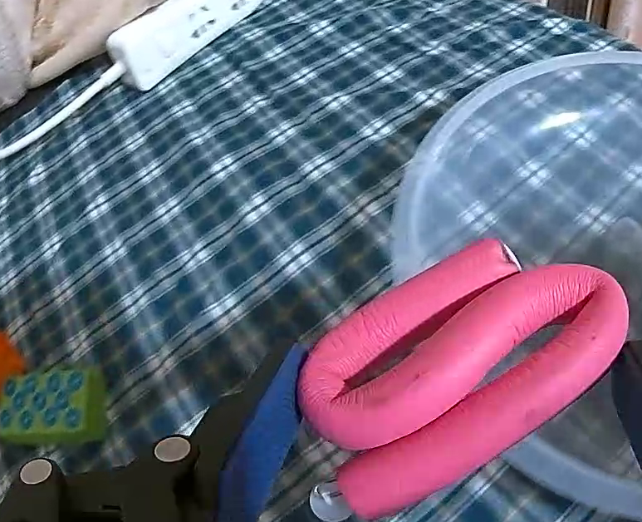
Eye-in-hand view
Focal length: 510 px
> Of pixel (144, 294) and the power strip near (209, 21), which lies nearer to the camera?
Pixel (144, 294)
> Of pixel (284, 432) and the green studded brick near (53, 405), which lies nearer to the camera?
Pixel (284, 432)
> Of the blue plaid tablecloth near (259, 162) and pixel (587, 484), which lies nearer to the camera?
Pixel (587, 484)
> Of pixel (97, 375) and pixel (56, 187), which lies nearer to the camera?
Pixel (97, 375)
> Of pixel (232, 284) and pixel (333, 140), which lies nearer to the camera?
Pixel (232, 284)
